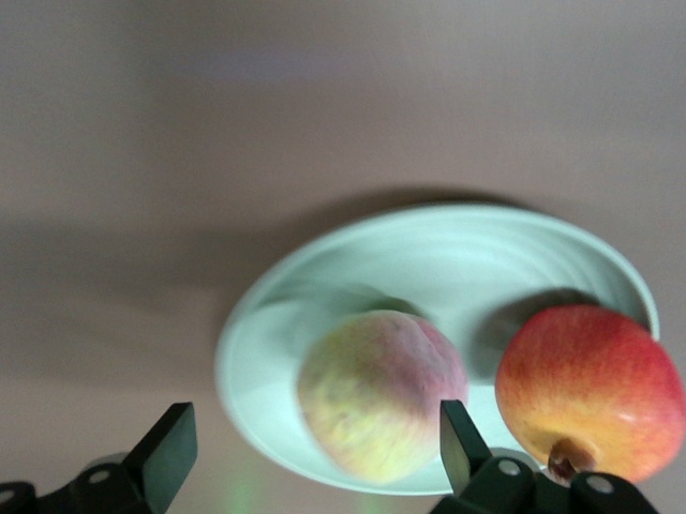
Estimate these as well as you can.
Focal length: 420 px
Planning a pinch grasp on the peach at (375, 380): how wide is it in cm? About 7.5 centimeters.
